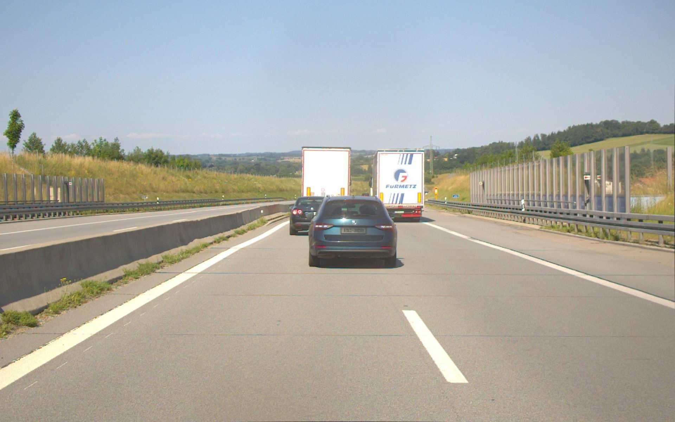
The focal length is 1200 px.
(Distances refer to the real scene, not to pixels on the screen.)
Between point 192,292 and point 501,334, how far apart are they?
662cm

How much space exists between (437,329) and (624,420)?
5.39 meters

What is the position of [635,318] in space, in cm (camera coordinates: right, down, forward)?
(369, 136, 1480)

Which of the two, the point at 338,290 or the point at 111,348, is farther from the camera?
the point at 338,290

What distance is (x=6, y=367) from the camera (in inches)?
412

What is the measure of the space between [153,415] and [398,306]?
27.0 ft

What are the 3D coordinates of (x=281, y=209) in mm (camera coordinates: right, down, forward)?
(-3040, 129, 67890)

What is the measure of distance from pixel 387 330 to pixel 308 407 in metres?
4.78

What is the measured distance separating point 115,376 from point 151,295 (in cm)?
733

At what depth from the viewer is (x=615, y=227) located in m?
41.4

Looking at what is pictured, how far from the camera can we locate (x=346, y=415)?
815cm

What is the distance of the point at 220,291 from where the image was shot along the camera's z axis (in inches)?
720

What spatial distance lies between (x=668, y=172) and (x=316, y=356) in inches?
1553

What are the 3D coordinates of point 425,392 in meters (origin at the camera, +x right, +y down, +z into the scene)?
(0.68, 1.41, 9.16)

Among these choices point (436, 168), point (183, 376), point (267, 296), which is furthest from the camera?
point (436, 168)

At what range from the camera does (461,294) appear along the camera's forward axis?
59.6 feet

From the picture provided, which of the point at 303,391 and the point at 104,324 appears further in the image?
the point at 104,324

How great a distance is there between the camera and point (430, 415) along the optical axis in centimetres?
821

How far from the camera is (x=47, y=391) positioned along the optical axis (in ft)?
29.9

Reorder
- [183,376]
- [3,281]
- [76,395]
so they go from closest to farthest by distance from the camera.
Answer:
[76,395]
[183,376]
[3,281]

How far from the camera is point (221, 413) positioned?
828 centimetres

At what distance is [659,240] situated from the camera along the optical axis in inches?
1429
